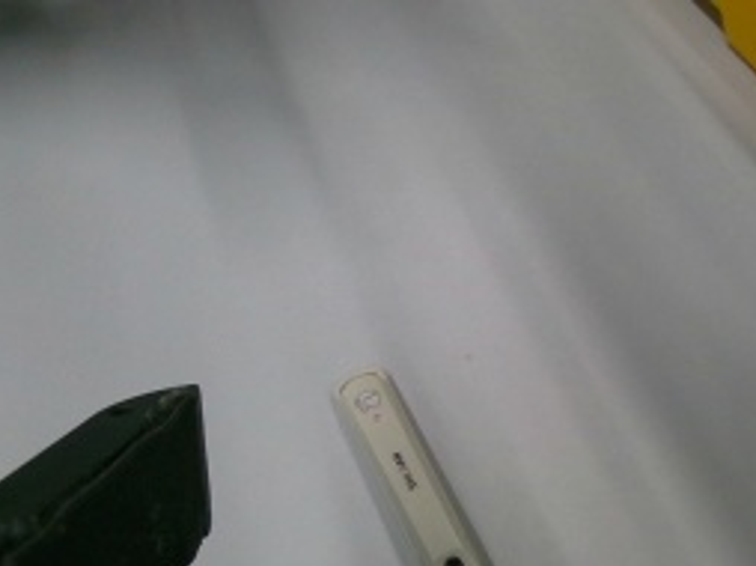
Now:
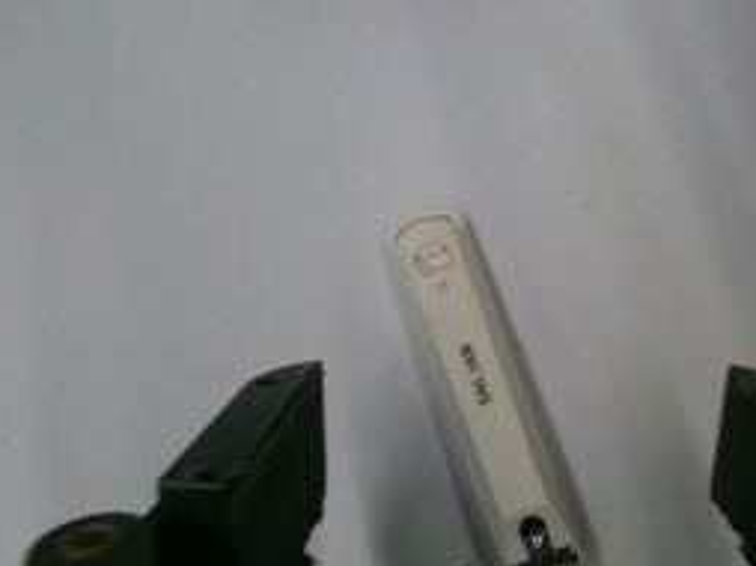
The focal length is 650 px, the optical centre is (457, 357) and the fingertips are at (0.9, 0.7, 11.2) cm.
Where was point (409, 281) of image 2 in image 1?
[353, 416]
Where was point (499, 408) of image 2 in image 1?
[422, 489]
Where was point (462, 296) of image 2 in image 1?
[390, 422]
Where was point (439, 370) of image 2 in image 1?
[378, 473]
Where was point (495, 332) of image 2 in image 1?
[414, 442]
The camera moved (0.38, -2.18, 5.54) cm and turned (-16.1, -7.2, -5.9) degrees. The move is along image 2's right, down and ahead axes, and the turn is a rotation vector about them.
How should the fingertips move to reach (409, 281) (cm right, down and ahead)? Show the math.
Same point in image 1: (353, 416)
Lens distortion: small
Corrected for the turn = (353, 416) rotated by (16.1, 7.2, 5.9) degrees = (439, 225)
Disparity in y = 225 − 281 = -56 px
Pixels from centre = 225 − 357 = -132 px
Depth = (focal length × move down − pixels from centre × move ahead) / disparity = (650 × (-2.18) − (-132) × 5.54) / (-56) = (-1417 − (-731.28)) / (-56) = -685.72 / (-56) = 12.2 cm
Right of the camera = (x − centre x) × depth / focal length = (409 − 457) × 12.2 / 650 = -0.9 cm
Down from the camera = (y − centre y) × depth / focal length = (281 − 357) × 12.2 / 650 = -1.4 cm
From the fingertips = (right, down, depth) − fingertips = (-0.9, -1.4, 12.2) − (0.9, 0.7, 11.2) = (-1.8, -2.1, 1.0) cm
Would closing now pinch that exact spot? no
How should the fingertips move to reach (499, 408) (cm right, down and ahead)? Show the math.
Same point in image 1: (422, 489)
Lens distortion: small
Corrected for the turn = (422, 489) rotated by (16.1, 7.2, 5.9) degrees = (500, 305)
Disparity in y = 305 − 408 = -103 px
Pixels from centre = 305 − 357 = -52 px
Depth = (focal length × move down − pixels from centre × move ahead) / disparity = (650 × (-2.18) − (-52) × 5.54) / (-103) = (-1417 − (-288.08)) / (-103) = -1128.92 / (-103) = 11.0 cm
Right of the camera = (x − centre x) × depth / focal length = (499 − 457) × 11.0 / 650 = 0.7 cm
Down from the camera = (y − centre y) × depth / focal length = (408 − 357) × 11.0 / 650 = 0.9 cm
From the fingertips = (right, down, depth) − fingertips = (0.7, 0.9, 11.0) − (0.9, 0.7, 11.2) = (-0.2, 0.2, -0.2) cm
Would closing now pinch that exact spot? yes
